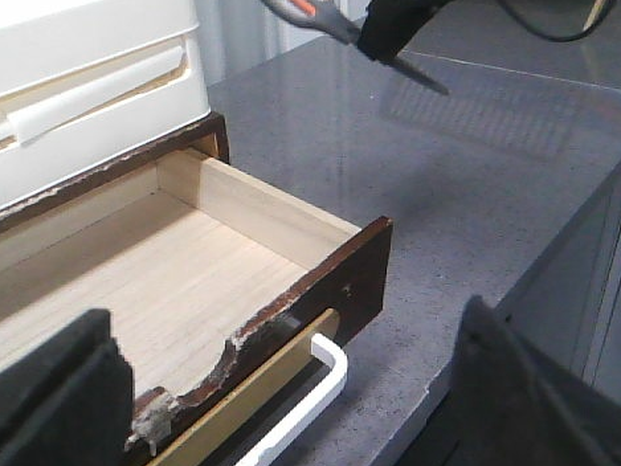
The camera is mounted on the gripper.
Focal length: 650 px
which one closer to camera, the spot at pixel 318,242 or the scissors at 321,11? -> The spot at pixel 318,242 is closer to the camera.
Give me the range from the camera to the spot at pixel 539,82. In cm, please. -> That's 102.2 cm.
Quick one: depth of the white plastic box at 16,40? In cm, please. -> Roughly 35.4 cm from the viewpoint.
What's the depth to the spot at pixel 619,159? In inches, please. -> The depth is 31.9 in.
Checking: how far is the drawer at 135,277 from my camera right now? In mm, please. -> The camera is 468 mm from the drawer at 135,277.
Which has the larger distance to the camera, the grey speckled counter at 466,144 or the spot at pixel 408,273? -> The grey speckled counter at 466,144, it's more distant.
